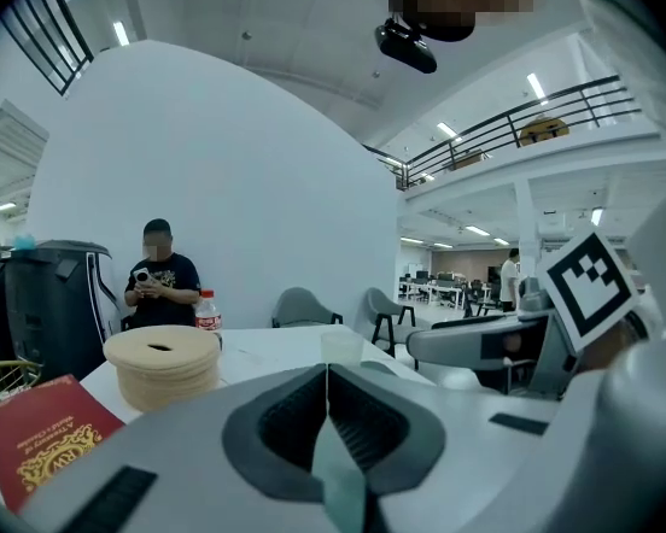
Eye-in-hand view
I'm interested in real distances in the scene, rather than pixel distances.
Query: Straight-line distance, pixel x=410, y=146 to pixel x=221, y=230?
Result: 6.96 m
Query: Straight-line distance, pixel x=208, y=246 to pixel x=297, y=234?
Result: 0.68 m
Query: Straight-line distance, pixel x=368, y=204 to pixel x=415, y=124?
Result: 5.32 m
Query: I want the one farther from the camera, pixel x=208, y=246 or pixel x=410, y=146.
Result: pixel x=410, y=146
